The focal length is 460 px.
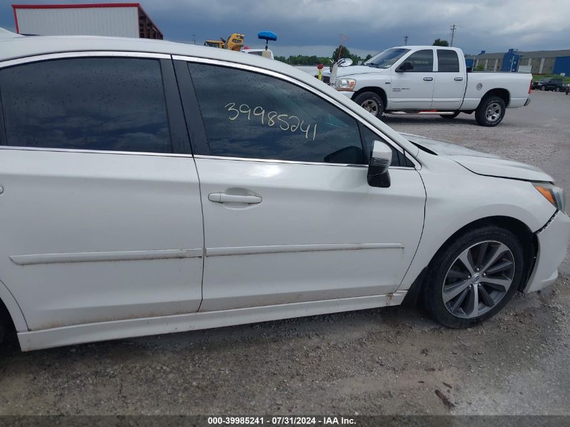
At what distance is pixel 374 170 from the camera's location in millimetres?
2521

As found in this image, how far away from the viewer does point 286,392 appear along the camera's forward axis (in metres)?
2.49

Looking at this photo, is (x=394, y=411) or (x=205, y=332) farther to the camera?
(x=205, y=332)

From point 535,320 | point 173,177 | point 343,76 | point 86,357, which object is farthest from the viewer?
point 343,76

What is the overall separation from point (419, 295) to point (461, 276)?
0.30m

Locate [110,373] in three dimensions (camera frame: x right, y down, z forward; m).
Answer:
(-0.97, 0.89, 2.56)

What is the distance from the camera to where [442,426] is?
7.65 feet

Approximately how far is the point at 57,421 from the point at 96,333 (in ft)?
1.42

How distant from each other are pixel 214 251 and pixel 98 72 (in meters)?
1.07

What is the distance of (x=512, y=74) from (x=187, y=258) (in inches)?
509

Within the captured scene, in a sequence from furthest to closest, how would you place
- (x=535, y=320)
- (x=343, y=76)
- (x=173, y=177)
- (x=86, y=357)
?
1. (x=343, y=76)
2. (x=535, y=320)
3. (x=86, y=357)
4. (x=173, y=177)

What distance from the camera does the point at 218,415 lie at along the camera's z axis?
2.30m

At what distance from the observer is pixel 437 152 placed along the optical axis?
330cm

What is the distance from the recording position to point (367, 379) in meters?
2.63

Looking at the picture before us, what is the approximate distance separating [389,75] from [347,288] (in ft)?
31.5

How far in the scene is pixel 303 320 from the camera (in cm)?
320

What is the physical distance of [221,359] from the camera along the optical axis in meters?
2.73

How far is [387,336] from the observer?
305cm

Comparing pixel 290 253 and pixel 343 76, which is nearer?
pixel 290 253

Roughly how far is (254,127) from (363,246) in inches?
36.5

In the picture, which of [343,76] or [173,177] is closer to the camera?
[173,177]

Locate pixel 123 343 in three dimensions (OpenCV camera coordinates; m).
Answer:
(-0.99, 0.80, 2.81)

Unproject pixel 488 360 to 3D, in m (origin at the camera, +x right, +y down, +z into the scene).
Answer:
(1.27, 0.92, 2.87)
